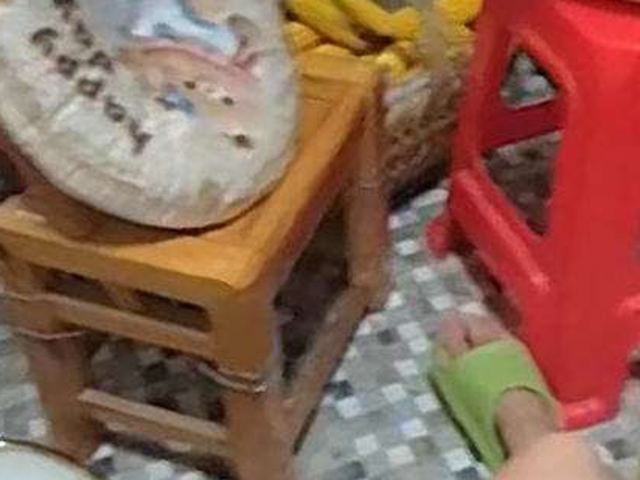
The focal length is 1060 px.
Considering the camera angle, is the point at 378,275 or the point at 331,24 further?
the point at 331,24

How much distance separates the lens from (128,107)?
962 millimetres

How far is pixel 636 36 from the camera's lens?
1043 mm

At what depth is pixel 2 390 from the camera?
1.373m

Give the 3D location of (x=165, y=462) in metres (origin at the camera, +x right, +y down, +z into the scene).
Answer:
(-0.178, 0.256, 1.262)

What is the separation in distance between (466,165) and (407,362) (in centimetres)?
26.5

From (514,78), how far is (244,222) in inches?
33.81

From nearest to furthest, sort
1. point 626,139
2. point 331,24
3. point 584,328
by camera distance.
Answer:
point 626,139 → point 584,328 → point 331,24

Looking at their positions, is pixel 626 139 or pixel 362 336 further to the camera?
pixel 362 336

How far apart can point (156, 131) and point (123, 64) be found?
75 mm

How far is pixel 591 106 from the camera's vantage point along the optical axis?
1.089 m

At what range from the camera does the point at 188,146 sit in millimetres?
991

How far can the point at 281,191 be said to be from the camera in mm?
1057

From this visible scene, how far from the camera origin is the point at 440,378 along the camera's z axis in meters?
1.277

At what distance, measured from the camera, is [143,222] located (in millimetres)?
977

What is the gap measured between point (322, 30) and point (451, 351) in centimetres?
57.3

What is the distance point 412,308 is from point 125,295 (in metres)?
0.484

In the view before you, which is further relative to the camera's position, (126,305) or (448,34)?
(448,34)

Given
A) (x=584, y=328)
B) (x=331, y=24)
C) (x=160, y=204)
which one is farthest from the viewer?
(x=331, y=24)

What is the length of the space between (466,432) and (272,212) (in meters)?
0.381

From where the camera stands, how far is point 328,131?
1.142 meters

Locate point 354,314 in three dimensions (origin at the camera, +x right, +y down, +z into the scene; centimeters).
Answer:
(4.5, 9.5, 137.1)

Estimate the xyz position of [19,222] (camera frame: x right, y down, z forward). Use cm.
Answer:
(-29.2, -1.7, 104.6)
